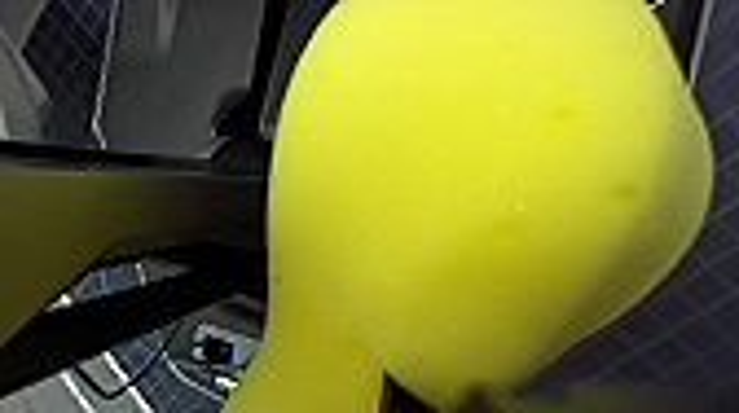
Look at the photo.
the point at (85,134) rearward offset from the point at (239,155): 56 cm
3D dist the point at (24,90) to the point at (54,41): 56 cm
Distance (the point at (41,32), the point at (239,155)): 97 cm
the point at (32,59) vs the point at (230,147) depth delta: 59 cm
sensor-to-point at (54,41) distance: 94 cm
